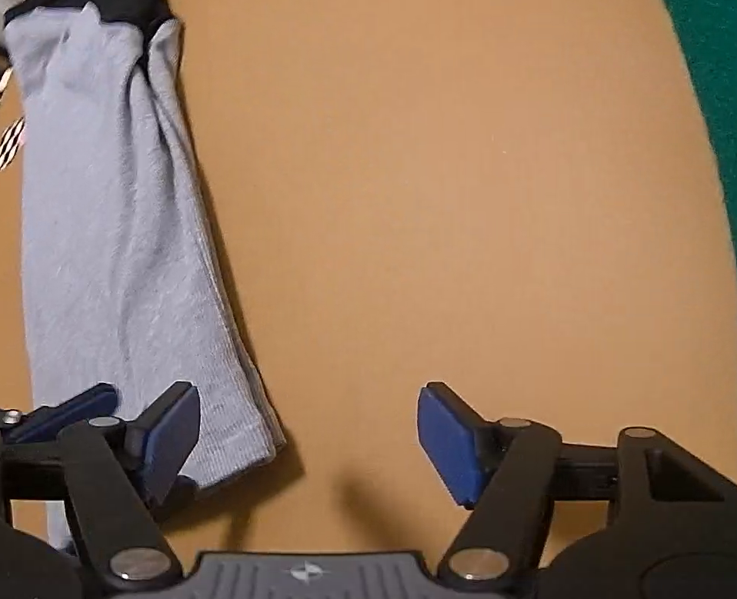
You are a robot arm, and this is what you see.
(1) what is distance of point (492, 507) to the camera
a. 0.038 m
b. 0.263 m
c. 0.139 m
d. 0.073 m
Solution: d
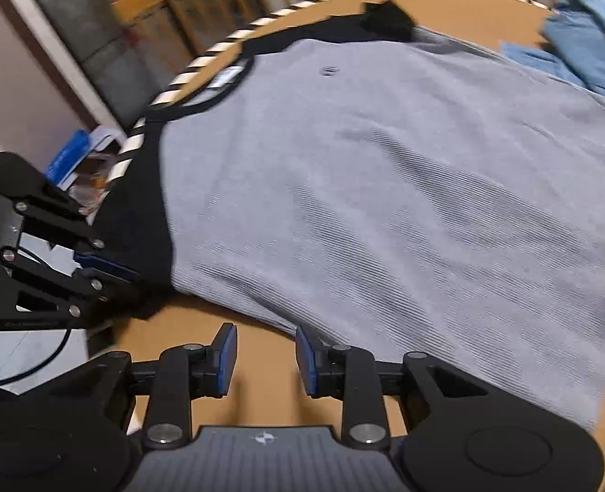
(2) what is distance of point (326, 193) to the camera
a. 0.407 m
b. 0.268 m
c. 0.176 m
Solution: b
